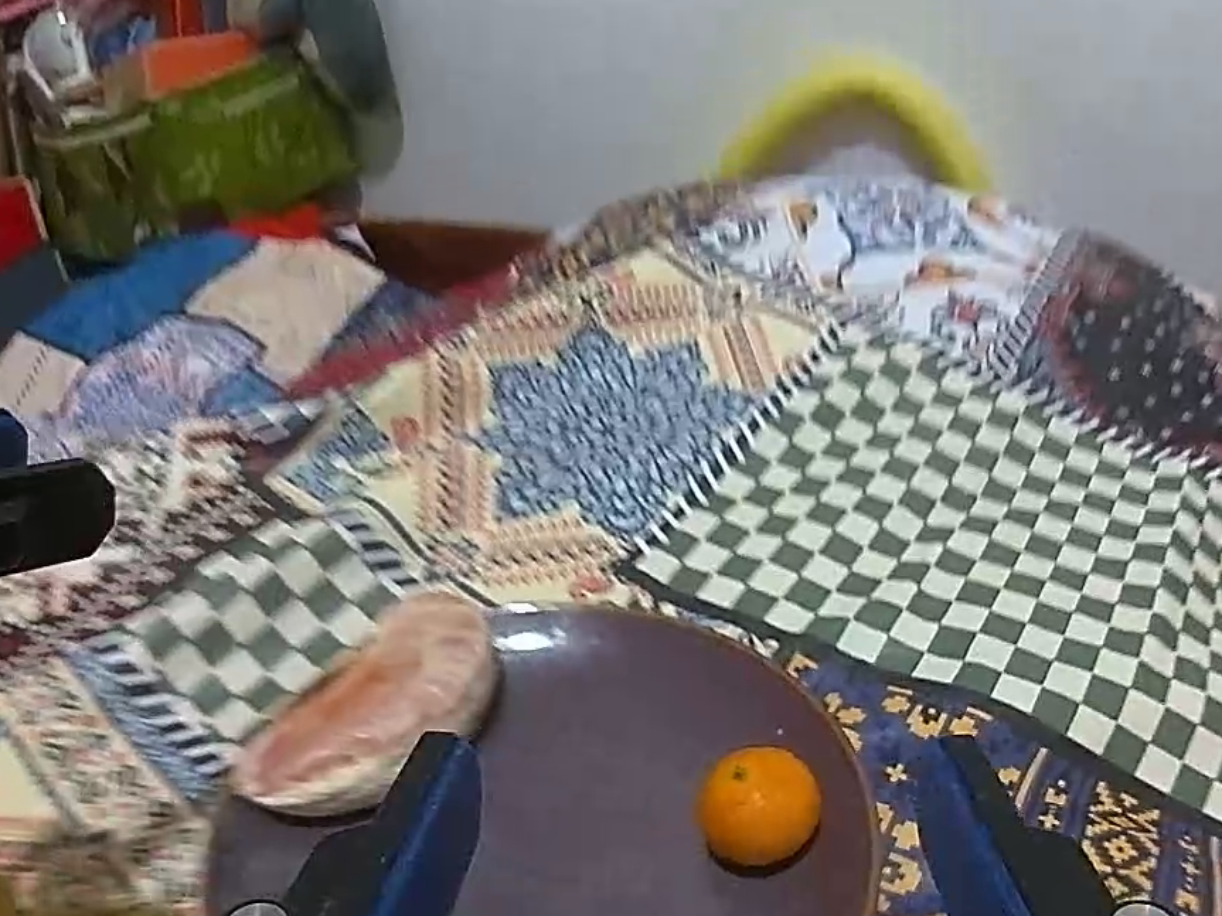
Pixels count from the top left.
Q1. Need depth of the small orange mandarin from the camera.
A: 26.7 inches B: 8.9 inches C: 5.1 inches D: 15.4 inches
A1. B

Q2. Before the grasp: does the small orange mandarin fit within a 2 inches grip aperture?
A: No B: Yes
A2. B

